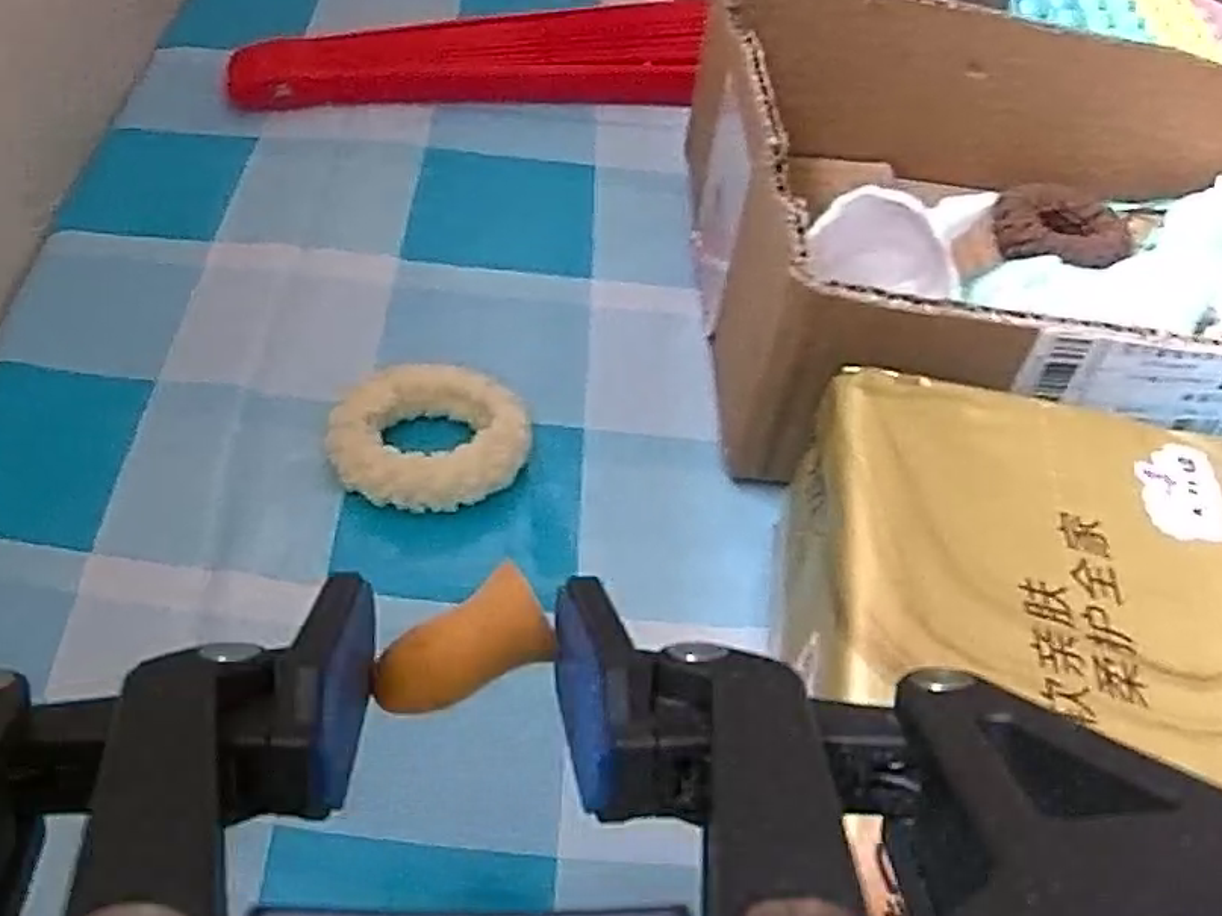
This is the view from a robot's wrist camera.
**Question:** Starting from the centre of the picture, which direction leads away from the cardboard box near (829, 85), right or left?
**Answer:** Left

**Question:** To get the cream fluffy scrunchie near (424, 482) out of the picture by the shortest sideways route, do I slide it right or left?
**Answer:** Left

